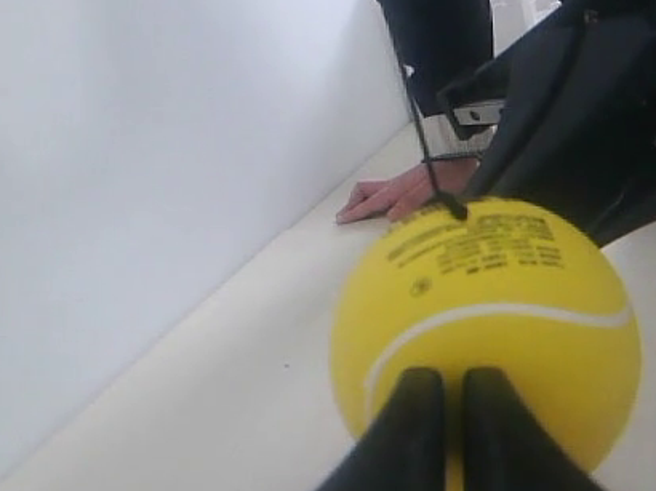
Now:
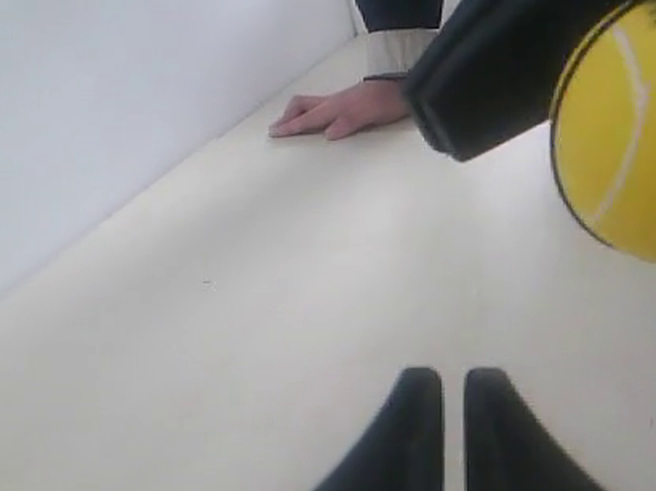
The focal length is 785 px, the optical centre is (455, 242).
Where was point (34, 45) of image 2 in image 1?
[120, 158]
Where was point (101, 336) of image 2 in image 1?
[190, 425]
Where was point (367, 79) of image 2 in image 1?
[424, 161]
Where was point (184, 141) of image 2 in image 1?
[257, 235]
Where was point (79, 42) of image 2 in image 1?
[159, 151]
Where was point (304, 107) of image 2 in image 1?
[367, 193]
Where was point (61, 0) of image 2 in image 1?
[143, 116]
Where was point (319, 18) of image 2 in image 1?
[375, 109]
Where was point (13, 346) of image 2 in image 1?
[110, 439]
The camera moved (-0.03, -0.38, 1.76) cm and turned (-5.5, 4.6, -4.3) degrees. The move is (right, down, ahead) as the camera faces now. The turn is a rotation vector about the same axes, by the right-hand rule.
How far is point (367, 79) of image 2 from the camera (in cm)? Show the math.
Match in image 1: (424, 161)
Lens distortion: small
Corrected for the turn = (424, 161) rotated by (5.5, -4.6, 4.3) degrees = (369, 79)
Parallax in x = 369 - 367 = 2 px, too small to triangulate
Depth by eye ≈ 84.9 cm
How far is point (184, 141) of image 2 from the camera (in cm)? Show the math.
Match in image 1: (257, 235)
Lens distortion: small
Corrected for the turn = (257, 235) rotated by (5.5, -4.6, 4.3) degrees = (191, 141)
Parallax in x = 191 - 184 = 7 px, too small to triangulate
Depth by eye ≈ 80.7 cm
